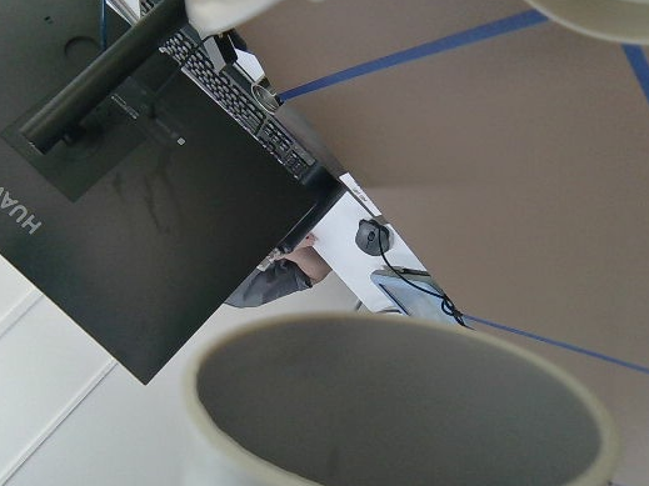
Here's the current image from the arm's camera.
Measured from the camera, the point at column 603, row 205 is 44.4 centimeters away.
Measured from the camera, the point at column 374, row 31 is 47.0 centimeters away.
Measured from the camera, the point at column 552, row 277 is 57.7 centimeters away.
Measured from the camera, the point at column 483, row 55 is 40.8 centimeters away.
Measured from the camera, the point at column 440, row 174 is 56.8 centimeters away.
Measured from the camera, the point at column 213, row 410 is 12.8 centimeters away.
